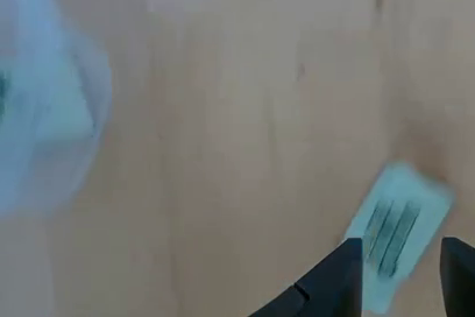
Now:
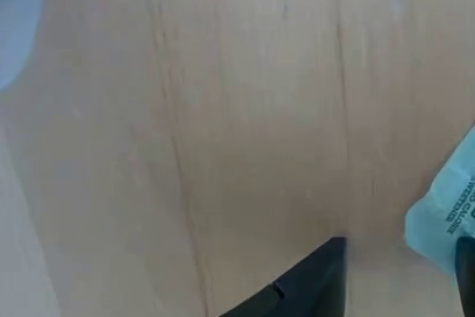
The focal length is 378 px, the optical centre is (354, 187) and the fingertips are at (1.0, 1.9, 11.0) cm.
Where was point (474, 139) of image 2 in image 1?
[362, 211]
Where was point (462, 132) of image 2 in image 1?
[355, 208]
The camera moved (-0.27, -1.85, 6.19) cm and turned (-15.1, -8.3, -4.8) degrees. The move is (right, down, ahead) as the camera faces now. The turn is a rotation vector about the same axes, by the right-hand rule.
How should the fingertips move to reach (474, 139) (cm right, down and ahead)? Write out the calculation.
Same point in image 1: (362, 211)
Lens distortion: small
Corrected for the turn = (362, 211) rotated by (15.1, 8.3, 4.8) degrees = (420, 113)
Shift in x = 420 − 474 = -54 px
Pixels from centre = 420 − 354 = 66 px
Depth = (focal length × move right − pixels from centre × move ahead) ÷ shift = (378 × (-0.27) − 66 × 6.19) ÷ (-54) = (-102.06 − 408.54) ÷ (-54) = -510.6 ÷ (-54) = 9.5 cm
Right of the camera = (x − centre x) × depth ÷ focal length = (474 − 354) × 9.5 ÷ 378 = 3.0 cm
Down from the camera = (y − centre y) × depth ÷ focal length = (139 − 187) × 9.5 ÷ 378 = -1.2 cm
Offset = (right, down, depth) − fingertips = (3.0, -1.2, 9.5) − (1.0, 1.9, 11.0) = (2.0, -3.1, -1.5) cm
Between the fingers? no
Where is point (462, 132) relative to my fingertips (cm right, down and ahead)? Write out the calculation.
Same point in image 1: (355, 208)
Lens distortion: small
Corrected for the turn = (355, 208) rotated by (15.1, 8.3, 4.8) degrees = (413, 109)
Shift in x = 413 − 462 = -49 px
Pixels from centre = 413 − 354 = 59 px
Depth = (focal length × move right − pixels from centre × move ahead) ÷ shift = (378 × (-0.27) − 59 × 6.19) ÷ (-49) = (-102.06 − 365.21) ÷ (-49) = -467.27 ÷ (-49) = 9.5 cm
Right of the camera = (x − centre x) × depth ÷ focal length = (462 − 354) × 9.5 ÷ 378 = 2.7 cm
Down from the camera = (y − centre y) × depth ÷ focal length = (132 − 187) × 9.5 ÷ 378 = -1.4 cm
Offset = (right, down, depth) − fingertips = (2.7, -1.4, 9.5) − (1.0, 1.9, 11.0) = (1.7, -3.3, -1.5) cm
Between the fingers? no
